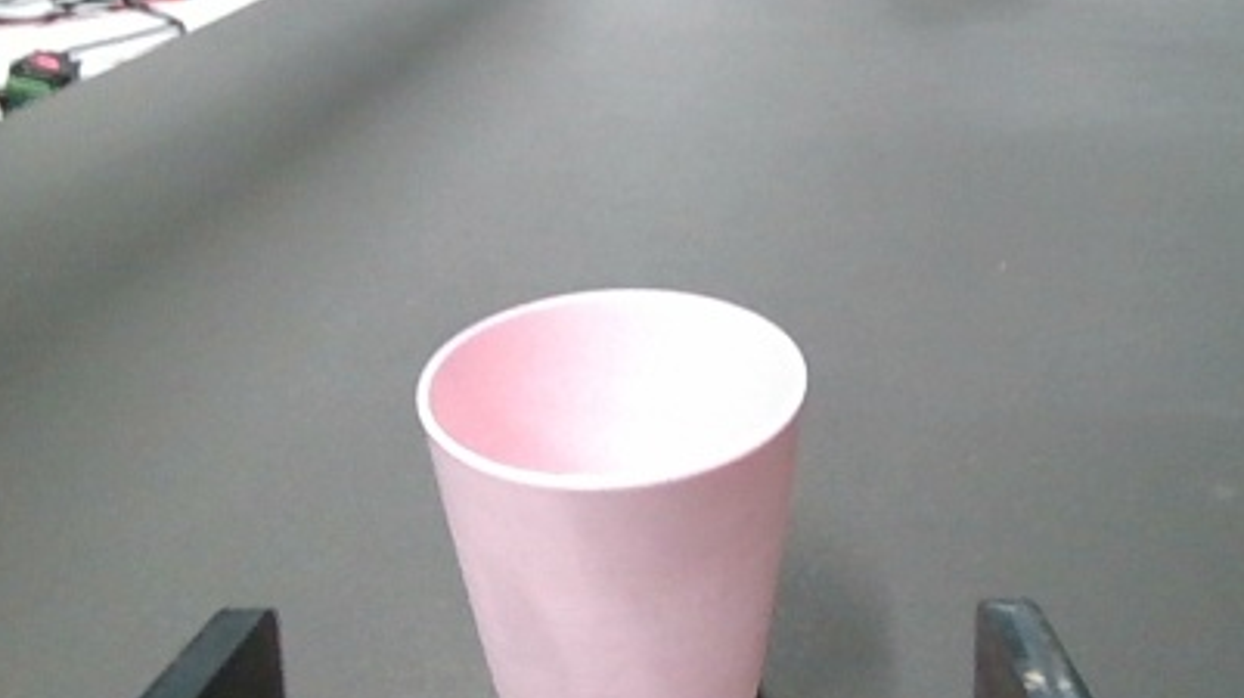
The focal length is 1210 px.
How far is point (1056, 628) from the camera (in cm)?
28.5
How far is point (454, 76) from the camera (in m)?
0.758
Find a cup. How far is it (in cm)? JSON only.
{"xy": [615, 532], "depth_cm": 20.9}
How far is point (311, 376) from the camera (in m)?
0.401
